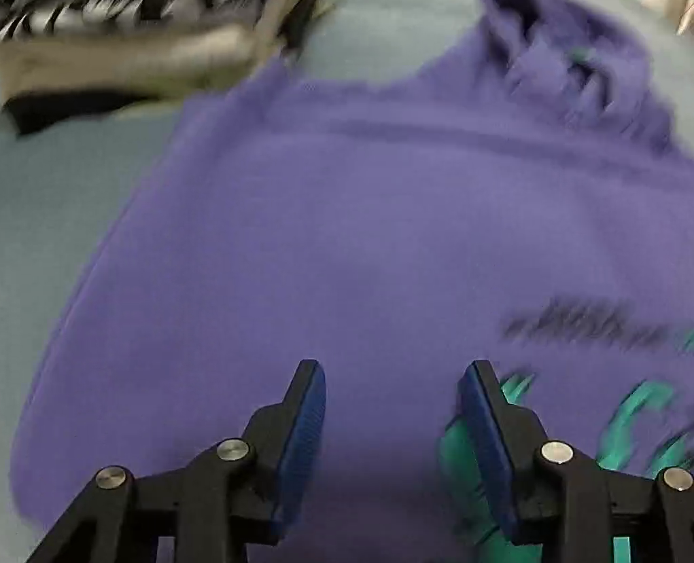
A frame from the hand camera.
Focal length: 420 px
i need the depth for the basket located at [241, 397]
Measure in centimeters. Not found
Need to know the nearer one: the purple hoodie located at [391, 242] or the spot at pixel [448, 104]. purple hoodie located at [391, 242]
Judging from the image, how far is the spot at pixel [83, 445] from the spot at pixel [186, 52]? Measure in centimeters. 24.1
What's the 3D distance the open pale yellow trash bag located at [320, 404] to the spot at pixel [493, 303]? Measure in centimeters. Not found
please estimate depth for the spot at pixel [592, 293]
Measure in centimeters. 14.9
